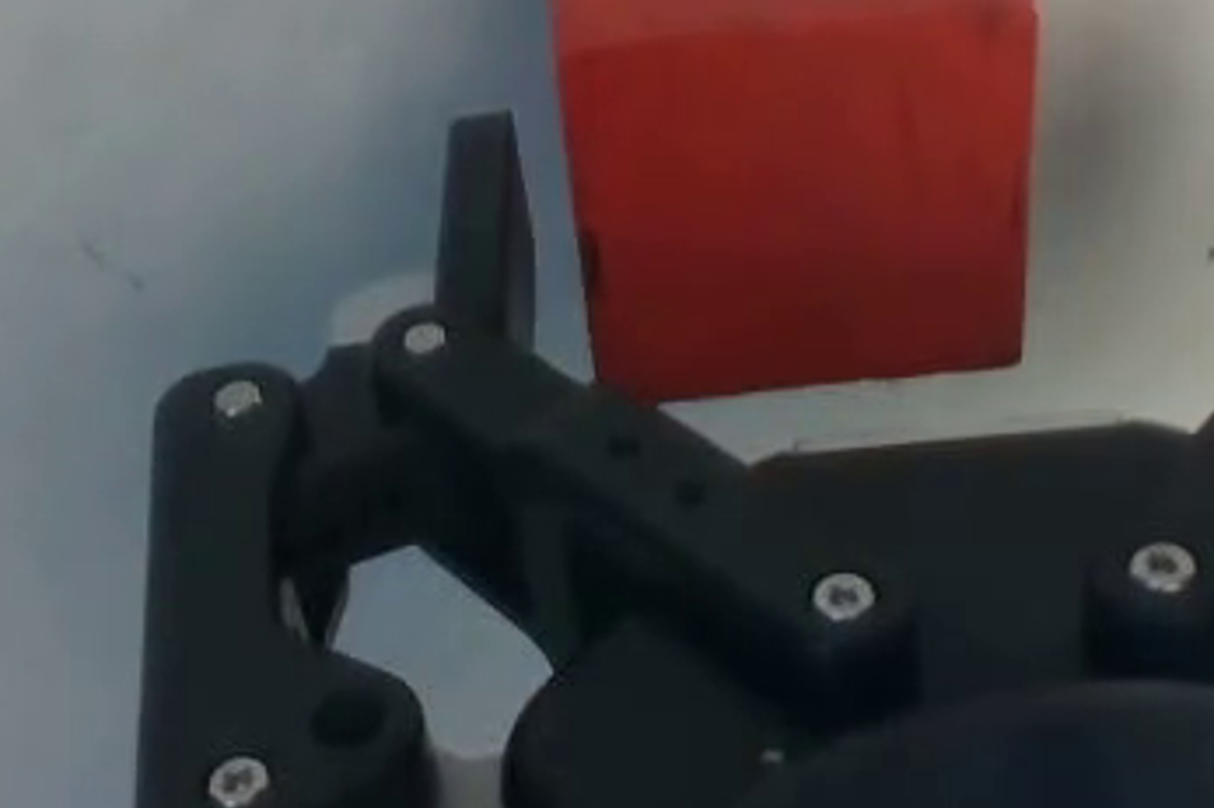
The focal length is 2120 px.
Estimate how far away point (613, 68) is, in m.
0.208
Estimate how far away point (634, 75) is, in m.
0.209
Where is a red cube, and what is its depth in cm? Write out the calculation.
Position in the image: (792, 85)
Opposite edges: (563, 117), (1036, 68)
Span in the image = sqrt((1036 - 563)^2 + (117 - 68)^2) = 476 px
Real span ≈ 4.7 cm
Depth = focal length * real span / span in the image = 2120 * 4.7 / 476 = 20.9 cm
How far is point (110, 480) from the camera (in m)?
0.306
